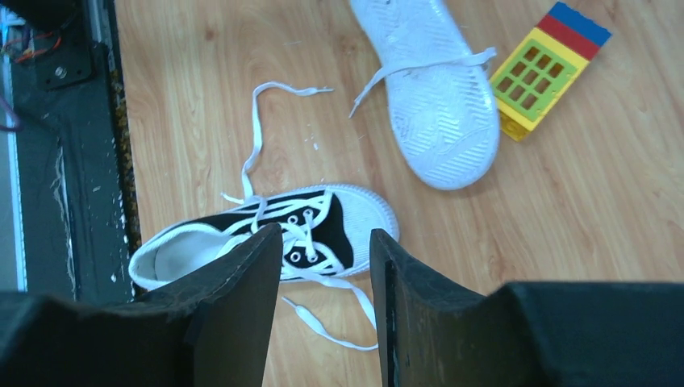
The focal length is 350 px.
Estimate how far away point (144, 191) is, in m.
0.39
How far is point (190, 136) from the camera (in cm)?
39.9
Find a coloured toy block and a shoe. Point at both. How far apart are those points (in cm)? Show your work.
Coloured toy block: pixel (535, 76), depth: about 34.1 cm
Shoe: pixel (440, 96), depth: about 31.6 cm
Offset in the image plane: about 10.5 cm
Depth offset = 34.1 - 31.6 = 2.5 cm
Total distance = sqrt(offset in the image plane^2 + depth offset^2) = sqrt(10.5^2 + 2.5^2) = 10.8 cm
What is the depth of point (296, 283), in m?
0.36
